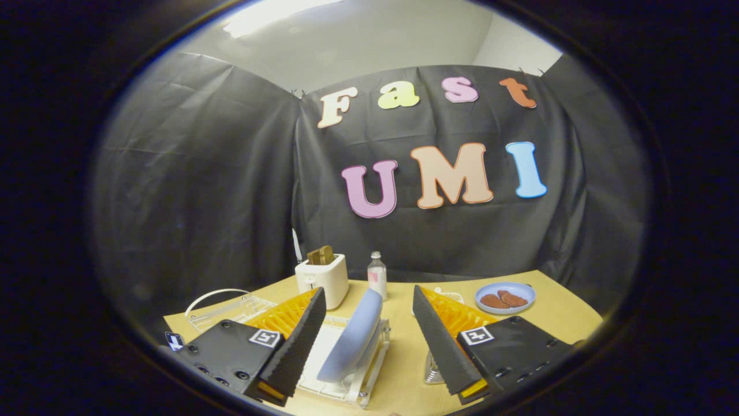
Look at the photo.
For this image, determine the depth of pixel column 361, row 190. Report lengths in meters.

1.006 meters

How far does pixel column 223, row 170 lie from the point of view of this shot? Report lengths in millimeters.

640 millimeters

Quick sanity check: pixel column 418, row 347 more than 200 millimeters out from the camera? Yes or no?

yes

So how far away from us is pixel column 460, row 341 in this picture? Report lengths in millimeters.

63 millimeters

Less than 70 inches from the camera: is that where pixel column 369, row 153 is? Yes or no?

yes

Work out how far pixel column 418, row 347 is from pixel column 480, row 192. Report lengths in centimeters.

76.0 centimeters

